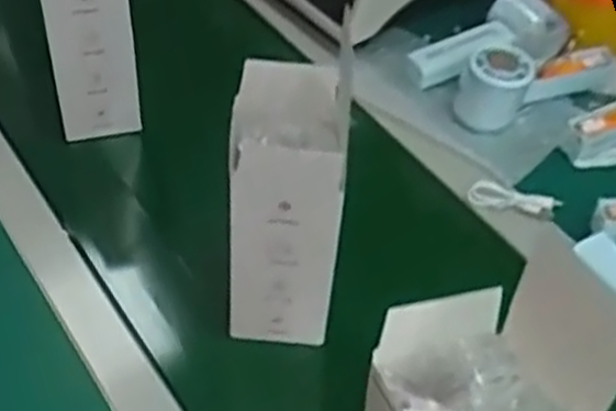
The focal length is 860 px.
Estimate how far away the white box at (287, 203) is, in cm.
59.9
